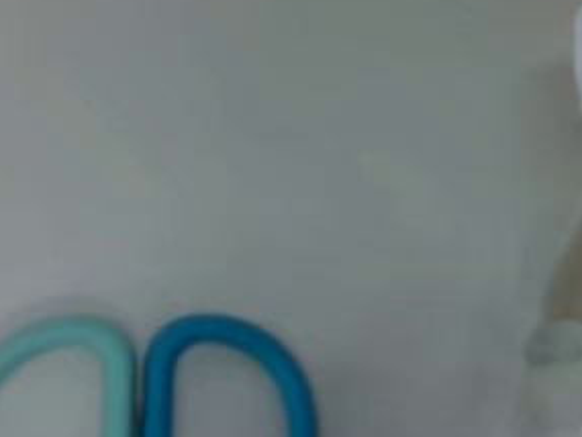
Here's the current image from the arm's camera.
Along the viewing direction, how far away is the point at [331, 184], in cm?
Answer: 20.1
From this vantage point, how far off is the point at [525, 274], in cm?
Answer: 20.2
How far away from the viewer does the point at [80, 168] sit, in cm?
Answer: 19.8
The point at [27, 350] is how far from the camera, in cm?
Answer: 19.2
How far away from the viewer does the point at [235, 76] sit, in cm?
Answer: 20.2
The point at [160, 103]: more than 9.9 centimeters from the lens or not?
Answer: yes
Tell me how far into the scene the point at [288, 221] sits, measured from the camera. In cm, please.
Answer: 20.0
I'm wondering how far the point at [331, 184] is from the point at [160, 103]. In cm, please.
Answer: 3.0
